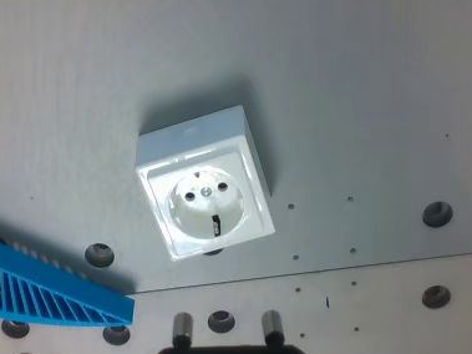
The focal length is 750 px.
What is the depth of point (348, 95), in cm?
42.5
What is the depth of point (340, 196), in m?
0.455
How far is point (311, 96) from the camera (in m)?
0.425
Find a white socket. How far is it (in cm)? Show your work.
Pixel: (198, 167)
Opposite edges: (184, 122), (222, 247)
Apparent size = √((222 - 184)² + (247 - 122)²) = 131 px
Actual size ≈ 7.4 cm
Depth = focal length · actual size / apparent size = 750 · 7.4 / 131 = 42.4 cm
